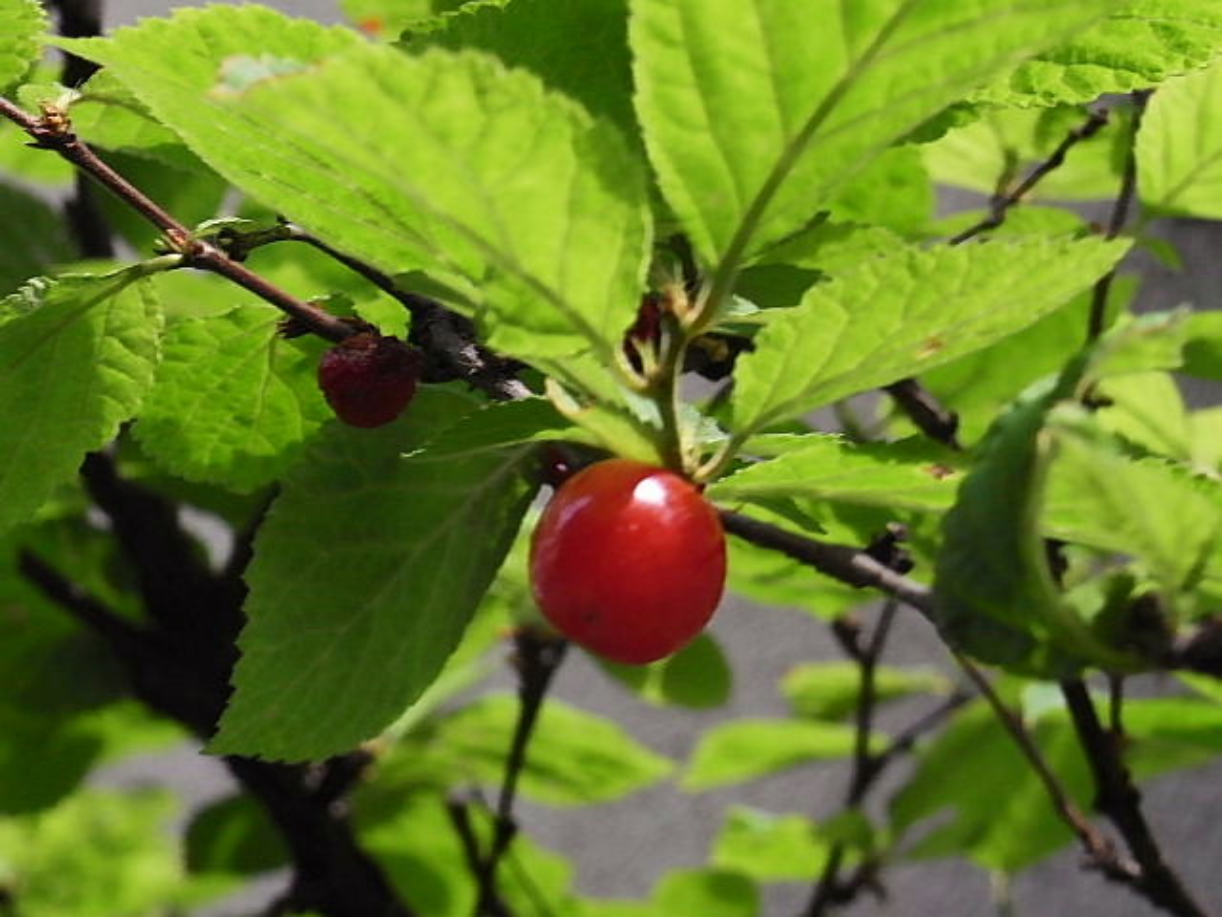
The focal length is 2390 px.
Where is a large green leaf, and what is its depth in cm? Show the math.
Location: (413, 163)
Edges: (69, 42), (642, 272)
Size in the image = √((642 - 69)² + (272 - 42)²) = 617 px
True size ≈ 3.5 cm
Distance = focal length × true size / size in the image = 2390 × 3.5 / 617 = 13.6 cm
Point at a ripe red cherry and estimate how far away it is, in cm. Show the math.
Location: (629, 560)
Edges: (598, 463), (659, 658)
Size in the image = √((659 - 598)² + (658 - 463)²) = 204 px
True size ≈ 1.3 cm
Distance = focal length × true size / size in the image = 2390 × 1.3 / 204 = 15.2 cm
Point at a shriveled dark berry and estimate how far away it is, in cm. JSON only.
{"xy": [369, 379], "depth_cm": 16.9}
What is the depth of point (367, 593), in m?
0.176
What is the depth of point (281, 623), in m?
0.175
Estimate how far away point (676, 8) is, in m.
0.135
